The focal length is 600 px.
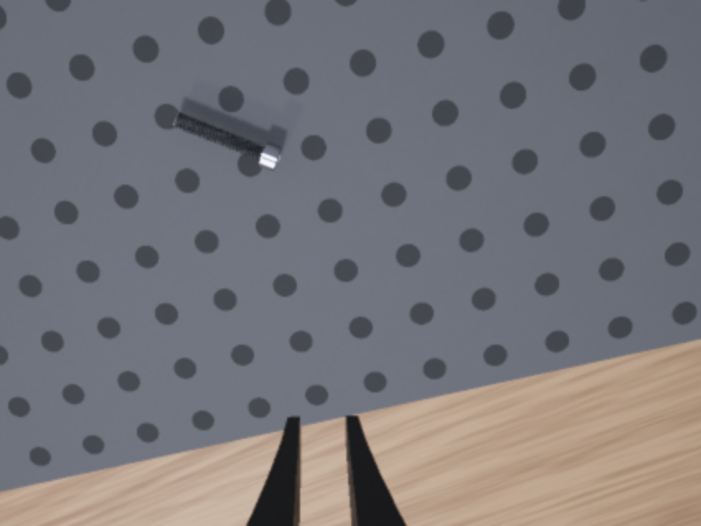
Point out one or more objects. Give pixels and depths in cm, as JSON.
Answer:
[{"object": "bolt", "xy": [230, 140], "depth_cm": 20.5}]

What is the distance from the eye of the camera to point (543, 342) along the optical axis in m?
0.24

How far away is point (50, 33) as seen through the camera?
19.7cm

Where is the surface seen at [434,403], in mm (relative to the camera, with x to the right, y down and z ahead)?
(33, 56, 247)

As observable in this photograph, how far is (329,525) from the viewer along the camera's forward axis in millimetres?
263

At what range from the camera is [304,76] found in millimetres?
206

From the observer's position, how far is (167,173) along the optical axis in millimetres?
214

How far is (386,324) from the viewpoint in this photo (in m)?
0.23

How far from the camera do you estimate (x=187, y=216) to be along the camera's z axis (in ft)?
0.72

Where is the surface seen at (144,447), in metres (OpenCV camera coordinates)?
(-0.087, 0.077, 0.248)

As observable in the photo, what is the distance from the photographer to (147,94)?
20.5cm
